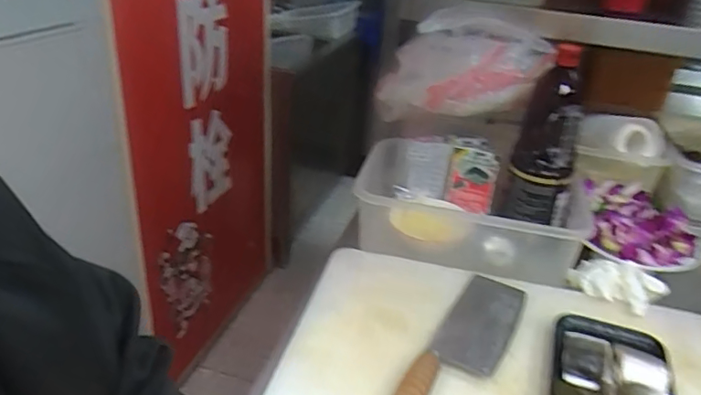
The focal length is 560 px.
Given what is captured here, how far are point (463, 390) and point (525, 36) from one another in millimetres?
558

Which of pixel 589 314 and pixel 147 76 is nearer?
pixel 589 314

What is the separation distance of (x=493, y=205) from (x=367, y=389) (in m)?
0.433

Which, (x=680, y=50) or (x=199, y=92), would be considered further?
(x=199, y=92)

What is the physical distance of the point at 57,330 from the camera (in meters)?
0.228

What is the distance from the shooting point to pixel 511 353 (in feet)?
2.228

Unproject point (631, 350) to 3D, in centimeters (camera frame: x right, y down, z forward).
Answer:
(32.9, 17.9, 64.5)

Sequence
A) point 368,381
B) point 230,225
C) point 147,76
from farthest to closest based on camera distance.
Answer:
point 230,225, point 147,76, point 368,381

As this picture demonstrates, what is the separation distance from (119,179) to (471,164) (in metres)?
0.716

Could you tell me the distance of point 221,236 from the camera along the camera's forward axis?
2040 mm

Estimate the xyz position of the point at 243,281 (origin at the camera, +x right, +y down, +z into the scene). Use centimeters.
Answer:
(-39.0, 30.6, 205.0)

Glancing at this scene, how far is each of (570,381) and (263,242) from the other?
1593 millimetres

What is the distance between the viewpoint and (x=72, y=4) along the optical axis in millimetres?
1009

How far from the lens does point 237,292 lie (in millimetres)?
2024

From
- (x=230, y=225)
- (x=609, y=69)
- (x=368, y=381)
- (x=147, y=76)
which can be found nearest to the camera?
(x=368, y=381)

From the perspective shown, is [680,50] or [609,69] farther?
[609,69]

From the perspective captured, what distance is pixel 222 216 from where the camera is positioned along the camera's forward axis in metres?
2.027

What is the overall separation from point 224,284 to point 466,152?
1339 mm

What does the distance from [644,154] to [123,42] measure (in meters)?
1.119

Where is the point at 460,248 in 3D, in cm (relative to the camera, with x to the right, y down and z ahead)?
(17.3, 8.0, 87.6)

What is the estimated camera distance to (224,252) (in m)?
2.039

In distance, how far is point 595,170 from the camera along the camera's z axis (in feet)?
3.097

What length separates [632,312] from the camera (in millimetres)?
747
